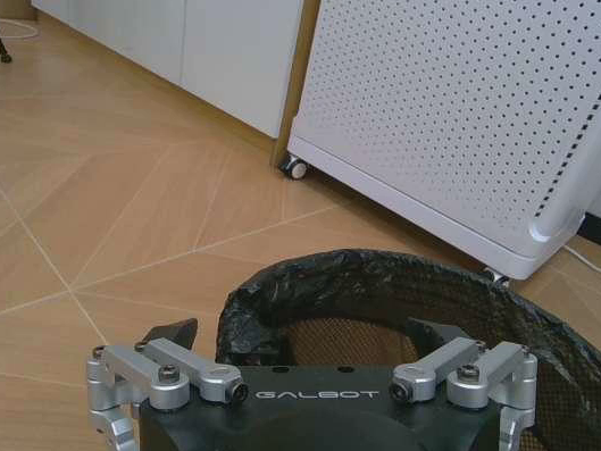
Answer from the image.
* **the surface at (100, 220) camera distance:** 755mm
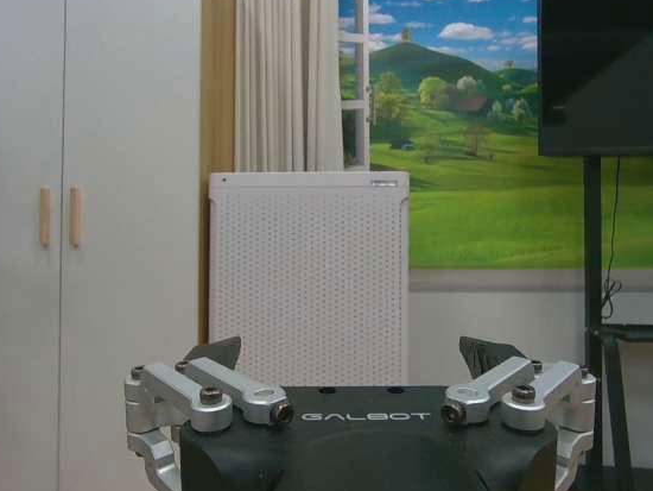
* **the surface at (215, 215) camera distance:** 1298mm
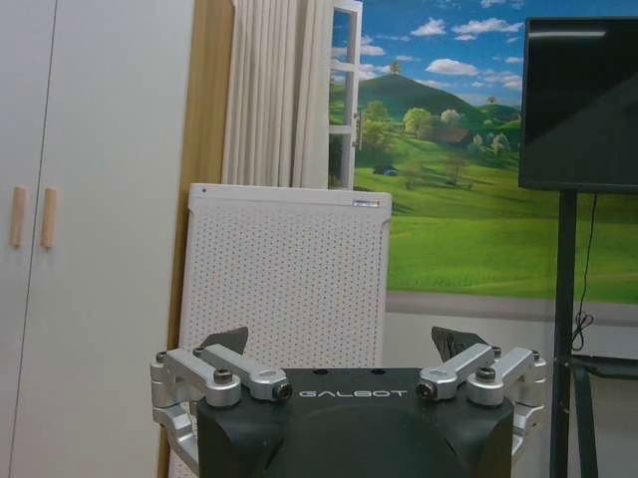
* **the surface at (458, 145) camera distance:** 1514mm
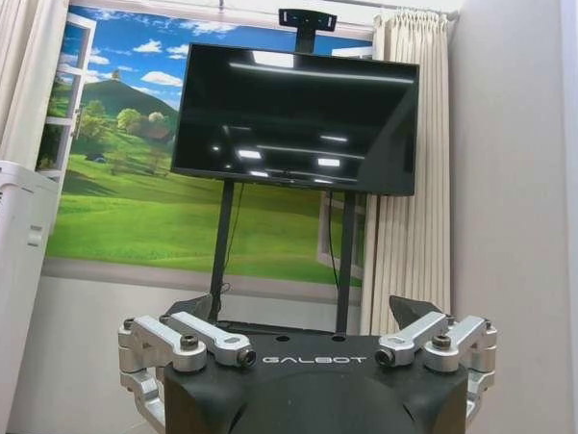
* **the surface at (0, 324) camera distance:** 1200mm
